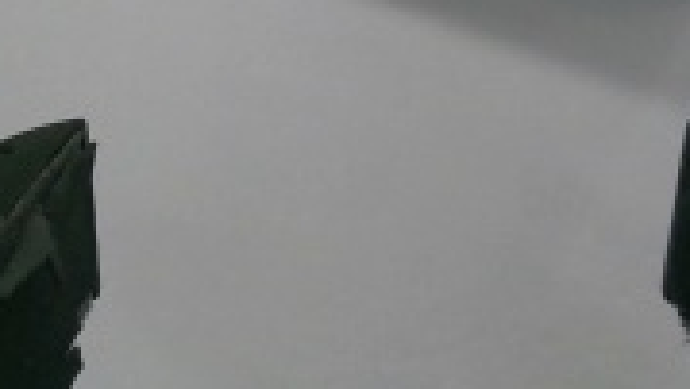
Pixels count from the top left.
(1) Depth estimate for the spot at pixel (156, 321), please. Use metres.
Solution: 0.20
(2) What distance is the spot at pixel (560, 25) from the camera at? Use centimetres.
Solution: 23
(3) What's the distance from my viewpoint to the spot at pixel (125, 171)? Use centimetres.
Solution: 22
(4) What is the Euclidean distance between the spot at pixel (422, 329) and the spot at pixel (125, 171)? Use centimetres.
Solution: 9
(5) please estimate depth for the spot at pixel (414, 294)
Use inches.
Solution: 8
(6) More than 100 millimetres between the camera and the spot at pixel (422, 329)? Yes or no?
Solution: Yes
